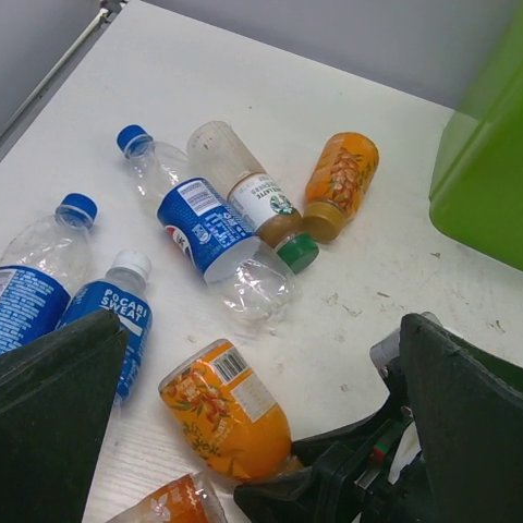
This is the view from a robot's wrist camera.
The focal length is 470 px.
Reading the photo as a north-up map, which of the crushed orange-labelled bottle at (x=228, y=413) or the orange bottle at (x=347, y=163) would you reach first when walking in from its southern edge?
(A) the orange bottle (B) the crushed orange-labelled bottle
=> (B) the crushed orange-labelled bottle
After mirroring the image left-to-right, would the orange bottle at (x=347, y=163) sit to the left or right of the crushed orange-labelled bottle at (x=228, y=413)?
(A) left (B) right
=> (A) left
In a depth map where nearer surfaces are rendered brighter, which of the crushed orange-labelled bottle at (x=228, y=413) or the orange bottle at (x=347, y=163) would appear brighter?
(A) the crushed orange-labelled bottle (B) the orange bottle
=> (A) the crushed orange-labelled bottle
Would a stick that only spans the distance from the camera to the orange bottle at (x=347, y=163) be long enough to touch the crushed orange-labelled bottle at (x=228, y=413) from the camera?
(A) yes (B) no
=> (A) yes
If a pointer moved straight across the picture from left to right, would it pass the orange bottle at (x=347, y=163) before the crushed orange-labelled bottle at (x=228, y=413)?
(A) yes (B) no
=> (B) no
